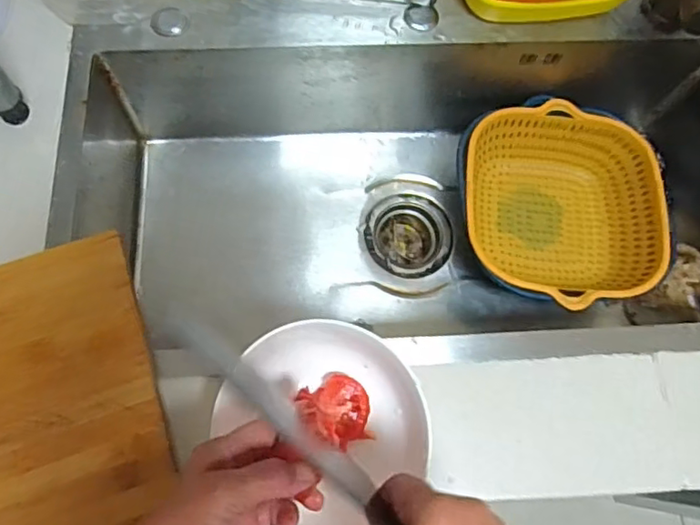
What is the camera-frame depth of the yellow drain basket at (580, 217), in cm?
71.2
